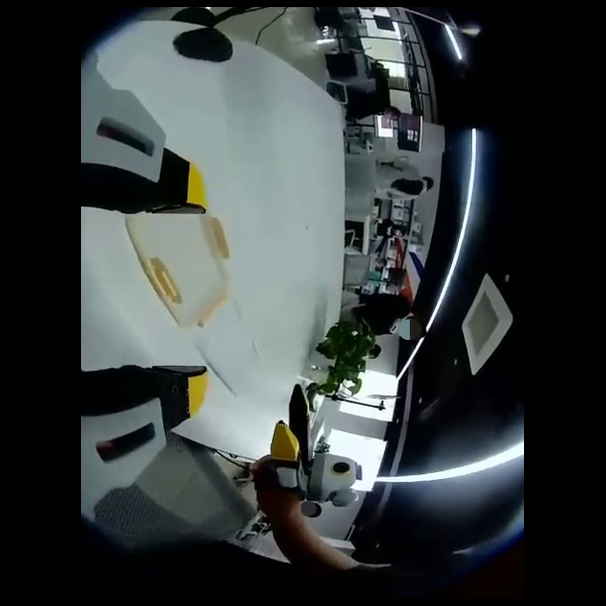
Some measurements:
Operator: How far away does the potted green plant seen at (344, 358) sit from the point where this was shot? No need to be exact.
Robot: 830mm
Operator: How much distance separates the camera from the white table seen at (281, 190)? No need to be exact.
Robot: 392mm
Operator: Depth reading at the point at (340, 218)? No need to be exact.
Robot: 984mm
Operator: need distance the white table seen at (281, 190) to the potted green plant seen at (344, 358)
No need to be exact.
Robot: 687mm
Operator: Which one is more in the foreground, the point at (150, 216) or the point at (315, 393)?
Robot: the point at (150, 216)
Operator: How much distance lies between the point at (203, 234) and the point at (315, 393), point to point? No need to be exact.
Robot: 1015mm
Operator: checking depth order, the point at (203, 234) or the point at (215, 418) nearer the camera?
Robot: the point at (203, 234)
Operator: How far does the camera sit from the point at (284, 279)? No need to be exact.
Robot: 507mm
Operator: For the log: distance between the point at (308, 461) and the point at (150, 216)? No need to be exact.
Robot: 373mm
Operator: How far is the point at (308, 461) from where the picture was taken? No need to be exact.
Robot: 232mm
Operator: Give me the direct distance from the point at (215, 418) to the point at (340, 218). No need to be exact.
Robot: 1005mm
